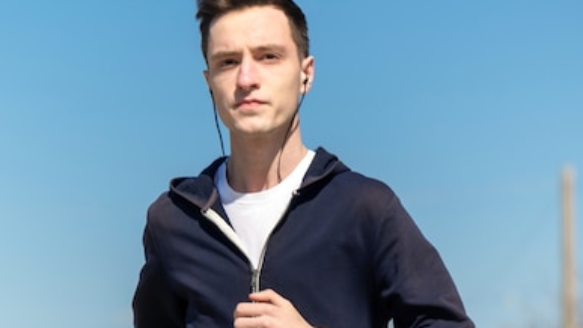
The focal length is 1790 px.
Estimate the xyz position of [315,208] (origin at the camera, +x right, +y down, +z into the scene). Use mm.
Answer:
(58, 106, 4276)

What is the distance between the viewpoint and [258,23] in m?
4.31

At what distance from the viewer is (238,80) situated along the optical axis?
14.0ft

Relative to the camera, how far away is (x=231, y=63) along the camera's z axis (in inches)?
171

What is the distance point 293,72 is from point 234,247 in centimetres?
45

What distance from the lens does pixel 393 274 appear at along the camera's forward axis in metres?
4.18

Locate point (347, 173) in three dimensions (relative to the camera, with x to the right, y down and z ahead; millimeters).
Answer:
(136, 24, 4370)

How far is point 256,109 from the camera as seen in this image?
168 inches

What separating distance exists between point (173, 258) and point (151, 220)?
0.16m

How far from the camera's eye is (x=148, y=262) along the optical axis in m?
4.60

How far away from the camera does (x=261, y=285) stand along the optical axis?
4.22 metres

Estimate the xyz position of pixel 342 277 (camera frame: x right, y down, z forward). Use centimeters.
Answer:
(12, 27, 422)

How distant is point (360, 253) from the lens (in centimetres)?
422

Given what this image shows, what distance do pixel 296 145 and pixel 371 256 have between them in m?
0.37

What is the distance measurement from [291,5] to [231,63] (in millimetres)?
214

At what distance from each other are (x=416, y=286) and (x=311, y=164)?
428mm

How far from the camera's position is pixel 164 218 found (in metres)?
4.54

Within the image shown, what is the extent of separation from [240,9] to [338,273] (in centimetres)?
69
